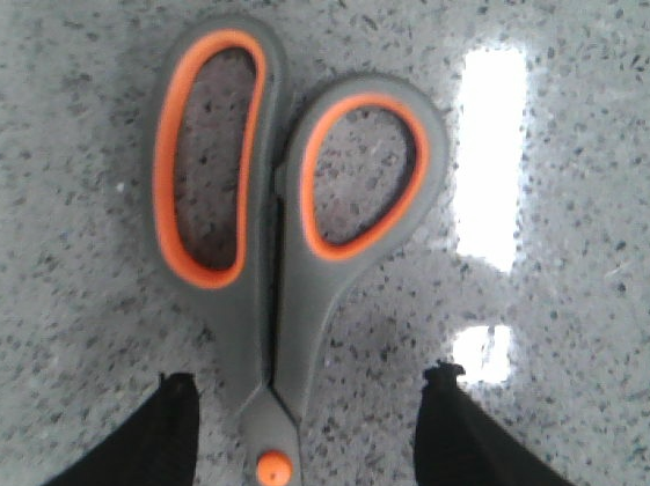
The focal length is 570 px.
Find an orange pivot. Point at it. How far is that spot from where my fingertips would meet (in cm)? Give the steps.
Where the fingertips would meet: at (308, 416), depth ≈ 11.6 cm
Orange pivot: at (275, 470), depth ≈ 16.2 cm
Forward = object depth - fingertip depth = 16.2 - 11.6 = 4.6 cm
Right of the fingertips ≈ -1.0 cm
Down from the fingertips ≈ 2.8 cm
Total distance = sqrt(forward^2 + right^2 + down^2) = sqrt(4.6^2 + (-1.0)^2 + 2.8^2) = 5.5 cm
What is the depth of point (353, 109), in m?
0.154
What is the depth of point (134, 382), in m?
0.172
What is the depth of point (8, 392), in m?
0.176
